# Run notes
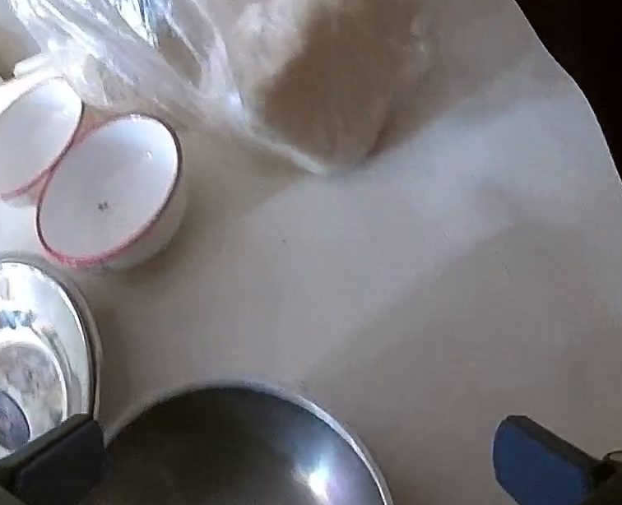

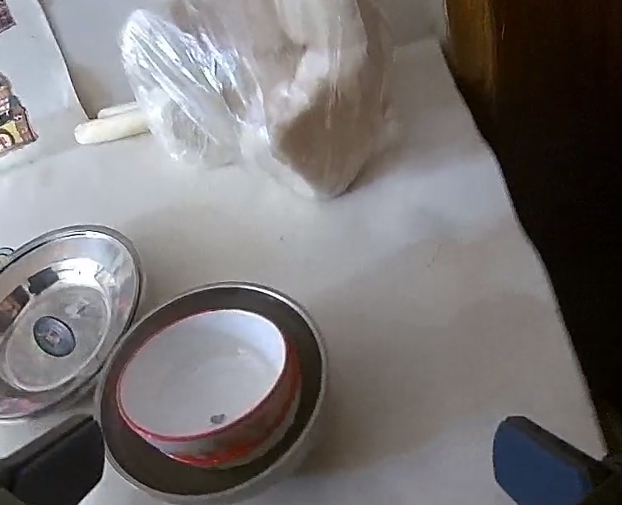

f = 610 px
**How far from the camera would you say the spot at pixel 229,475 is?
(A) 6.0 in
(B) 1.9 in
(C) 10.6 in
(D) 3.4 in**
(C) 10.6 in

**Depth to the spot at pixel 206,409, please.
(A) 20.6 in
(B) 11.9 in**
(B) 11.9 in

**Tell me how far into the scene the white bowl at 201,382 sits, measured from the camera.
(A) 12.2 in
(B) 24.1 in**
(A) 12.2 in

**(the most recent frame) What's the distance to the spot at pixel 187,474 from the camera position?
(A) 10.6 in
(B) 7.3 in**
(A) 10.6 in

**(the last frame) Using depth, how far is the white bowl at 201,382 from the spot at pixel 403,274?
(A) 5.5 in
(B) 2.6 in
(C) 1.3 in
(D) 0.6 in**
(A) 5.5 in

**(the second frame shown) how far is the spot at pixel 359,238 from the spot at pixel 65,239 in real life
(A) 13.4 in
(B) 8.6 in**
(B) 8.6 in

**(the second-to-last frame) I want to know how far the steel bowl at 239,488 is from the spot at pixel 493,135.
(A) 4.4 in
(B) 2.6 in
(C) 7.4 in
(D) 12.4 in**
(C) 7.4 in

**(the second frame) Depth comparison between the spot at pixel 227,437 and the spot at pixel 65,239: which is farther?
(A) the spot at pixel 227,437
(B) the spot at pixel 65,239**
(B) the spot at pixel 65,239

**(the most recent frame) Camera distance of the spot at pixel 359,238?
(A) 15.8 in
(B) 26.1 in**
(A) 15.8 in

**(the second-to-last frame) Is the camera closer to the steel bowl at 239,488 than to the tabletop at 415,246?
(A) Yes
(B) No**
(A) Yes

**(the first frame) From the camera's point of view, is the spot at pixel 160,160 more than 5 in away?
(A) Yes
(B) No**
(A) Yes

